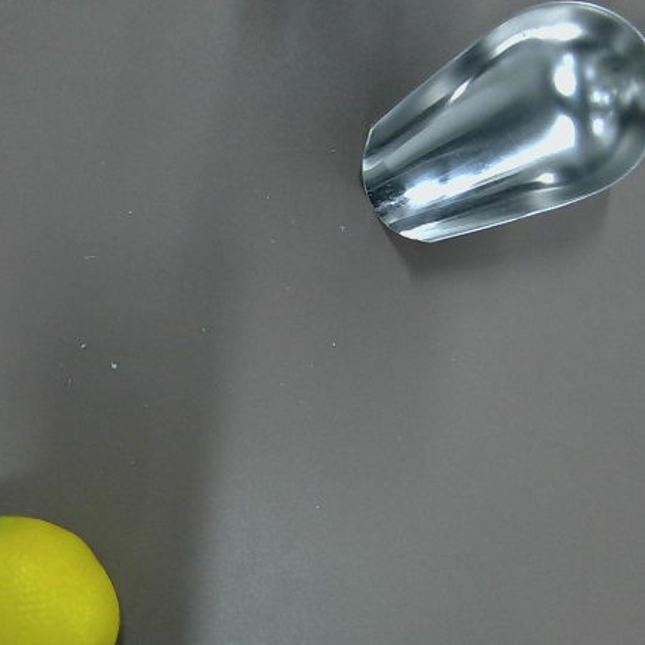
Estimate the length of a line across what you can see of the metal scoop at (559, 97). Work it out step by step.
Real size ≈ 9.8 cm
Opposite edges: (527, 11), (595, 193)
Size in pixels = sqrt((595 - 527)^2 + (193 - 11)^2) = 194 px
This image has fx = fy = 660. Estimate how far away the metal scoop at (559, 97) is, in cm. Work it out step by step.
Depth = focal length * real size / size in pixels = 660 * 9.8 / 194 = 33.3 cm
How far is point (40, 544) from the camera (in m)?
0.310
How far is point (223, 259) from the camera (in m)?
0.360
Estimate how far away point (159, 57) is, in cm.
36.4
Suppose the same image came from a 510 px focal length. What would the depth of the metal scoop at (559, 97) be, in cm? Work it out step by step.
Depth = focal length * real size / size in pixels = 510 * 9.8 / 194 = 25.8 cm
